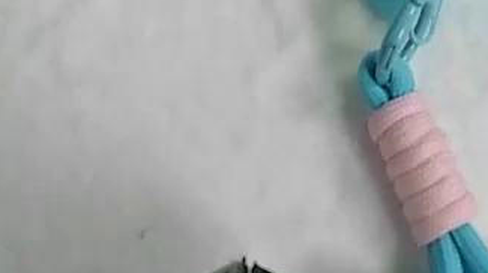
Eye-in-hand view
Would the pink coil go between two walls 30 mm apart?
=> Yes.
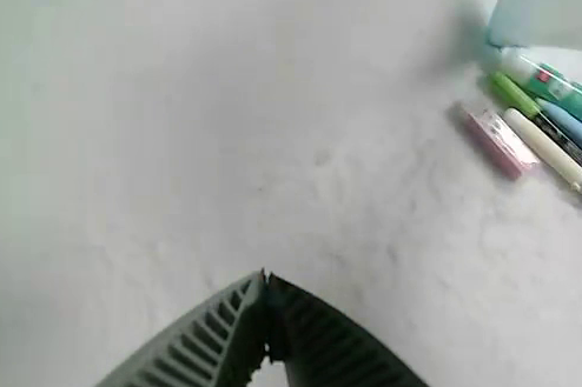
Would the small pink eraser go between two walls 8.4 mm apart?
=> No.
